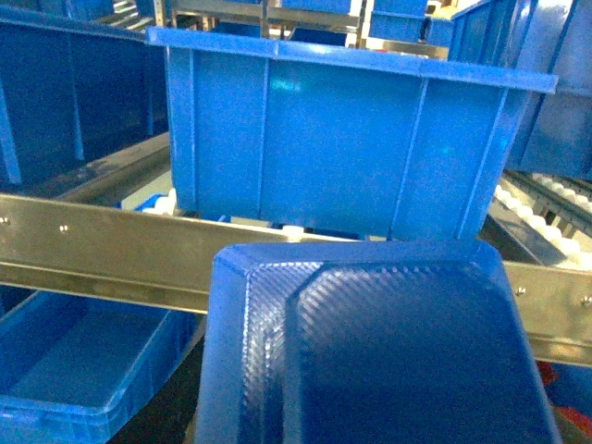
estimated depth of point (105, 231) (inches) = 12.9
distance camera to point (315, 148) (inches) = 13.6
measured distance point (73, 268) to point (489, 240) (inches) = 17.3
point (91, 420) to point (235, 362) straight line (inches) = 25.9
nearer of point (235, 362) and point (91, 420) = point (235, 362)
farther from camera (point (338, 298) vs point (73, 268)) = point (73, 268)
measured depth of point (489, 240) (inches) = 17.0
